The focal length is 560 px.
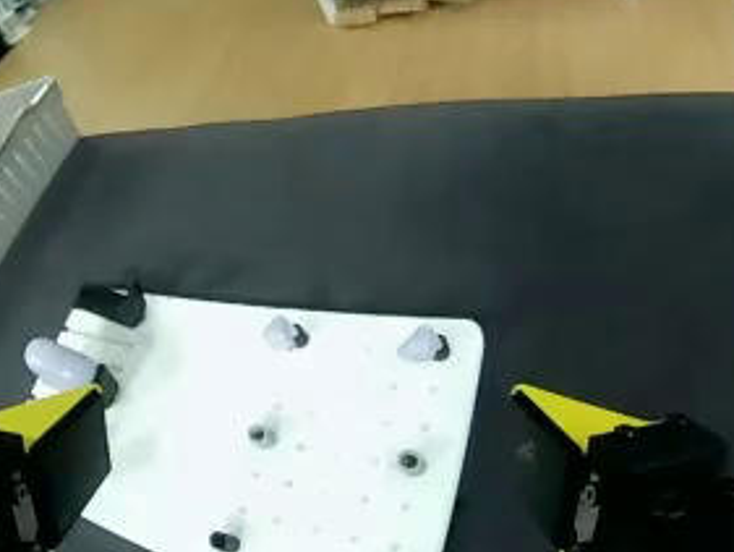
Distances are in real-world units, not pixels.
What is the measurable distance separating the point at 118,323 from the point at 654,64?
1.553m

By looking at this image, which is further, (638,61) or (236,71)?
(236,71)

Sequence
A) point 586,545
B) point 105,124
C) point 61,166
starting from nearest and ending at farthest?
point 586,545 → point 61,166 → point 105,124

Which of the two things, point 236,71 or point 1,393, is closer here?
point 1,393

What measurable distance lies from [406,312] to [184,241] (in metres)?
0.188

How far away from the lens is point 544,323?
10.96 inches

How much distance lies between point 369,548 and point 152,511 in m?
0.125

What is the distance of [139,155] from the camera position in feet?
1.616

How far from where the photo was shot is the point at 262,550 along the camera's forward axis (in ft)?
0.811

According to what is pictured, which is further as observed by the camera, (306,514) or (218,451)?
(218,451)

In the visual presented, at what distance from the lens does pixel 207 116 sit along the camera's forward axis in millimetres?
1879

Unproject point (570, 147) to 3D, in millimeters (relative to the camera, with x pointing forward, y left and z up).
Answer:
(335, -133, 79)

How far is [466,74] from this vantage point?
62.07 inches

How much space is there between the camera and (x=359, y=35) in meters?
1.868

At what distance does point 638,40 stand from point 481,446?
1.610m

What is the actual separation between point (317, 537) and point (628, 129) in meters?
0.304

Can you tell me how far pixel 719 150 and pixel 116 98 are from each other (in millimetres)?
2448

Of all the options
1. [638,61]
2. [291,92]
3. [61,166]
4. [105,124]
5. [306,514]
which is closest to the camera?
[306,514]

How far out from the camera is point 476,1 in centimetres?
178.2

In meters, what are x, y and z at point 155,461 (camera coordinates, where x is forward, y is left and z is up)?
(0.292, 0.119, -0.111)

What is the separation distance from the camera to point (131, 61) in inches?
93.89

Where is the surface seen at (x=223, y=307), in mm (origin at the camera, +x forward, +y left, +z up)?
(344, 90, -21)

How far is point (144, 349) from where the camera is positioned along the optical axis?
34.2 cm
